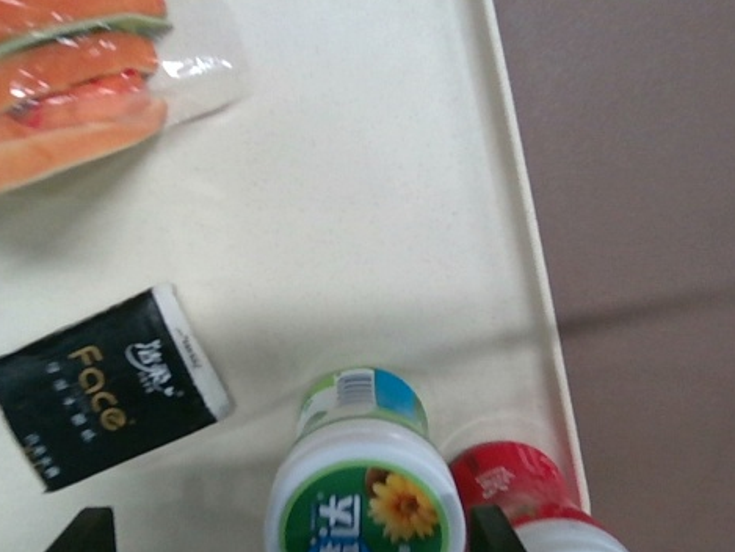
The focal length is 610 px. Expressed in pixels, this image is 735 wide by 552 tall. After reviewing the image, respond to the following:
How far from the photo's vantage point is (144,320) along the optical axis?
0.684ft

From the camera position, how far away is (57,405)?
0.210m

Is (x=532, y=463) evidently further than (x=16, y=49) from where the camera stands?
Yes

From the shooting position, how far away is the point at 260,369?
0.785 feet

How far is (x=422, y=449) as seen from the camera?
0.162 meters

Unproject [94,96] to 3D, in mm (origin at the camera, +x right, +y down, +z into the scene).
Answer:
(-84, -55, 184)

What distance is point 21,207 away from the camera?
230 mm

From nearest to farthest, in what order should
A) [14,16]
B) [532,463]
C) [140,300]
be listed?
[14,16] < [140,300] < [532,463]

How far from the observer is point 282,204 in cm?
23.2

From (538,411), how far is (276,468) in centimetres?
10.8

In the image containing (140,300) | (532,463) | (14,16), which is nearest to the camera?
(14,16)

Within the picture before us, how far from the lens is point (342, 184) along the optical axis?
0.232m

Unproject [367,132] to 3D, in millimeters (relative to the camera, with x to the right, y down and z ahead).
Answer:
(0, -53, 229)

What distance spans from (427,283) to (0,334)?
0.568ft

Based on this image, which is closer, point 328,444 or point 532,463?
point 328,444

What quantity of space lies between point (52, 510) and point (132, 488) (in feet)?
0.122

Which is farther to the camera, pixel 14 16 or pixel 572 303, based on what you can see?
pixel 572 303

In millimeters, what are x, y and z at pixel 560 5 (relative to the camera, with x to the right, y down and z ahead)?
(70, -98, 227)

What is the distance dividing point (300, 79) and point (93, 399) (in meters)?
0.139

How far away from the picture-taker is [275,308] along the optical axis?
0.237 m

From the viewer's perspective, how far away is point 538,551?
6.43 inches

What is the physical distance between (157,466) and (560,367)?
0.168 metres

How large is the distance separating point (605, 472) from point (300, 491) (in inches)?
5.91
